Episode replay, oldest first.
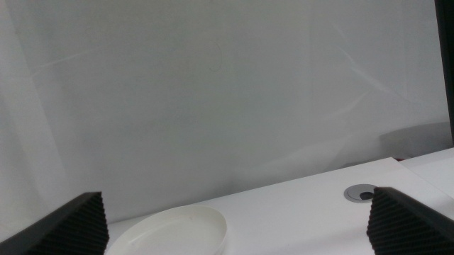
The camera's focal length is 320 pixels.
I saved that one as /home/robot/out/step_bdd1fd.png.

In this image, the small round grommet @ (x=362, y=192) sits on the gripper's right.
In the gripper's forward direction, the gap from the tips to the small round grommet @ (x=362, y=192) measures 34 cm.
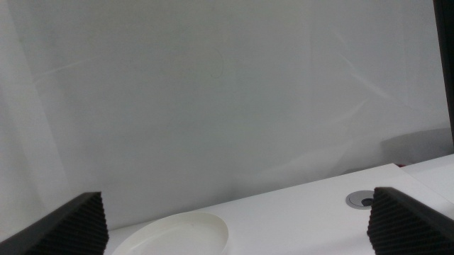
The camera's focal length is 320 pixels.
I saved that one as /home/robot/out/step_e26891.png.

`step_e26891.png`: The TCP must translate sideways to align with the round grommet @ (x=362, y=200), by 21 cm right.
